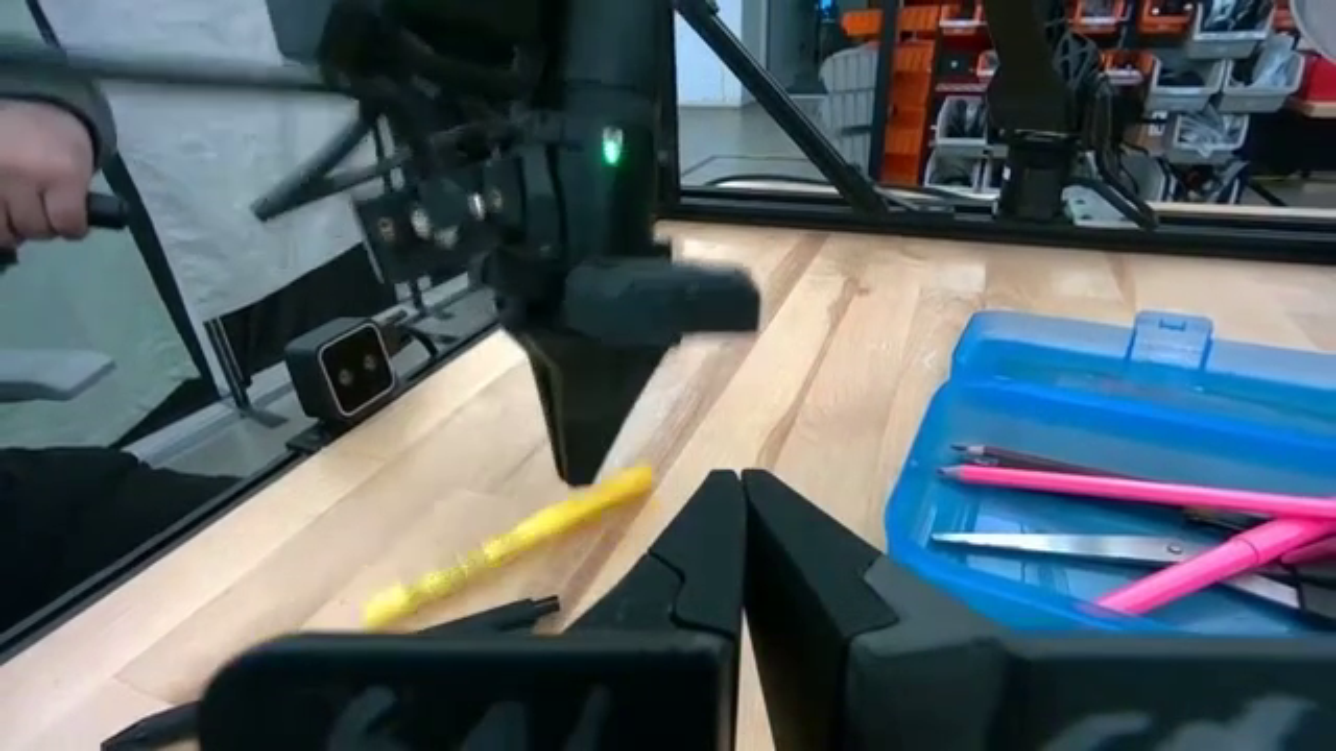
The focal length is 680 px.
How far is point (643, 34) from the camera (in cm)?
23.7
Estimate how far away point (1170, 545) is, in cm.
25.3
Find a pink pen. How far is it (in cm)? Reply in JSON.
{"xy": [1282, 535], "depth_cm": 23.9}
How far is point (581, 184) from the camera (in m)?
0.230
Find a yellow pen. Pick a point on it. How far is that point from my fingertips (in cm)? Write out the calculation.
Where the fingertips would meet: pixel (736, 491), depth: about 10.9 cm
Yellow pen: pixel (397, 603), depth: about 25.7 cm
Forward = object depth - fingertip depth = 25.7 - 10.9 = 14.8 cm
Right of the fingertips: about -11.5 cm
Down from the fingertips: about 6.9 cm
Distance = sqrt(forward^2 + right^2 + down^2) = sqrt(14.8^2 + (-11.5)^2 + 6.9^2) = 20.0 cm
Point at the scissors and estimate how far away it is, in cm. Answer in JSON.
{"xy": [1297, 587], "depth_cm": 23.2}
